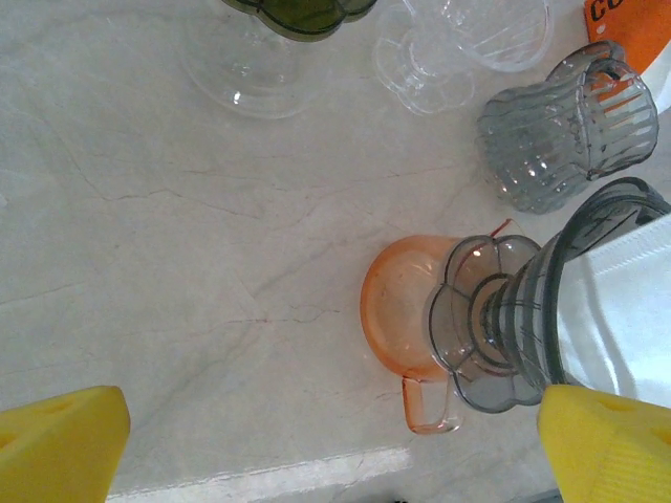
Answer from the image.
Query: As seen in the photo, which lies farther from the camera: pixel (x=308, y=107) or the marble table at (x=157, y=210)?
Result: pixel (x=308, y=107)
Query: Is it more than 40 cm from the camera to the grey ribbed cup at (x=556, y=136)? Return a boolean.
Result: false
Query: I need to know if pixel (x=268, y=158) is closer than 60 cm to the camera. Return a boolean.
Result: true
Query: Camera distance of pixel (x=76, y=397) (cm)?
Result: about 8.2 cm
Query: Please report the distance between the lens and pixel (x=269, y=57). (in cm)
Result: about 29.0 cm
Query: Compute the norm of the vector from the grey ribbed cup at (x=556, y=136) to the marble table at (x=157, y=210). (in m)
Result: about 0.269 m
